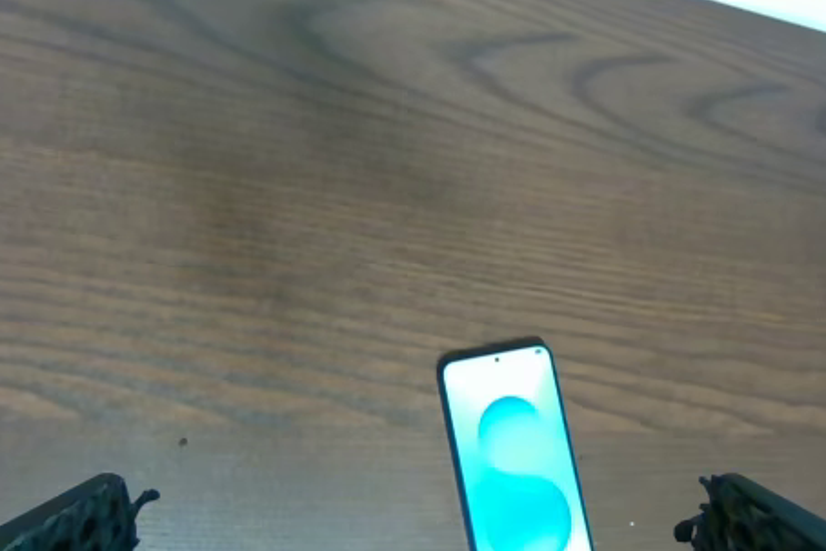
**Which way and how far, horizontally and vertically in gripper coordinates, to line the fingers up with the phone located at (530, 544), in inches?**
Go 2.7 in right and 8.1 in down.

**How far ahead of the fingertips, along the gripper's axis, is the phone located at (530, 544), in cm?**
Around 17.5 cm to go.

